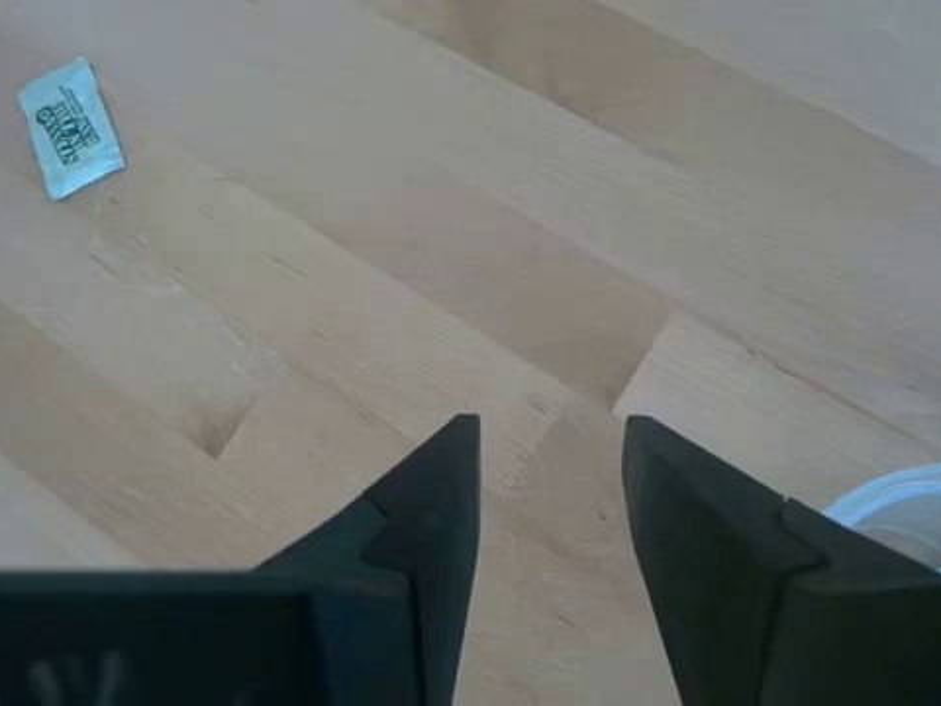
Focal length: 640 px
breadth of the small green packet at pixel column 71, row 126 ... 35 mm.
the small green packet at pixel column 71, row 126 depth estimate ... 276 mm.
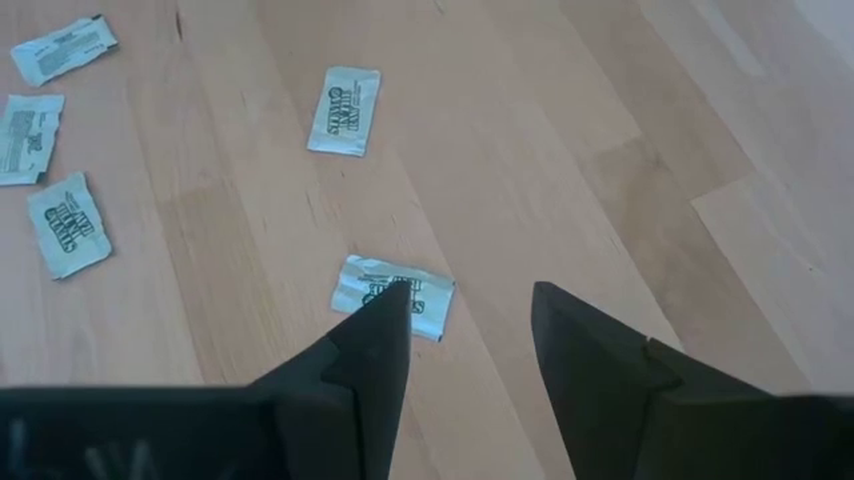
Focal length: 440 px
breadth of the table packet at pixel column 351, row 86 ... 35 mm.
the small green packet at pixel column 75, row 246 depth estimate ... 240 mm.
